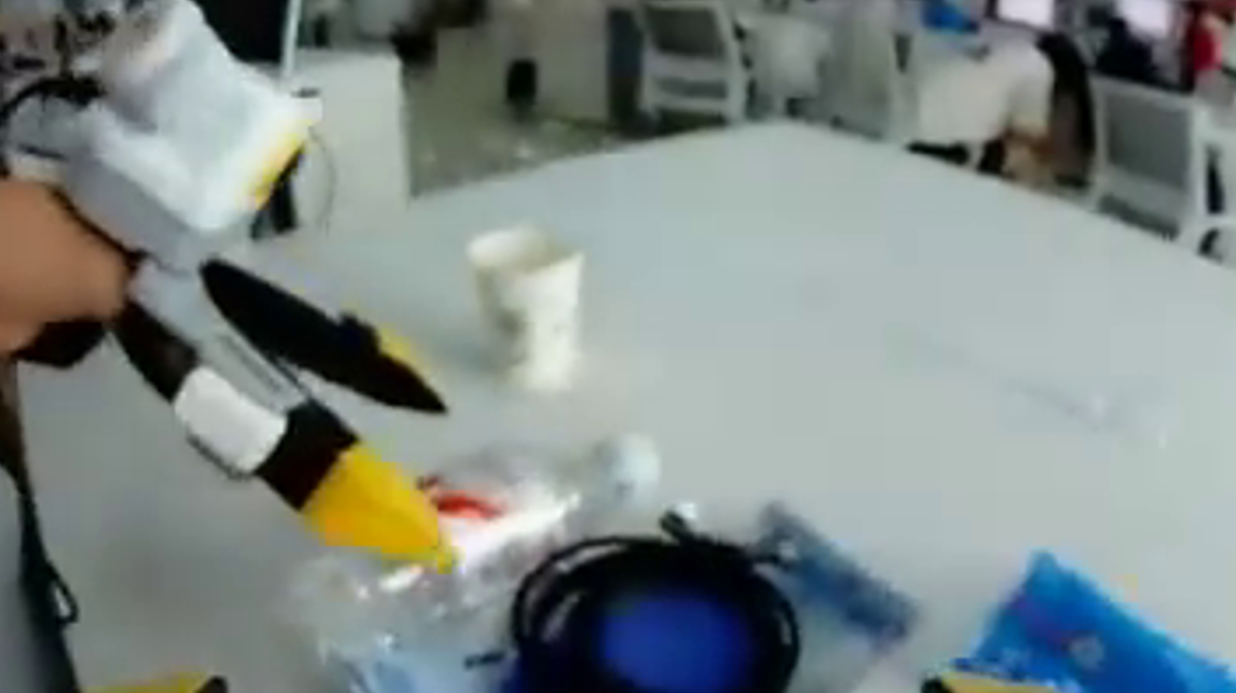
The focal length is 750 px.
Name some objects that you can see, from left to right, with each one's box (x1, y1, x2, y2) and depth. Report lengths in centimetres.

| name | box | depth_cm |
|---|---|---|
| clear plastic bag | [291, 434, 658, 658] | 29.4 |
| white paper cup | [469, 228, 581, 392] | 43.7 |
| white chair | [1089, 77, 1211, 248] | 165.5 |

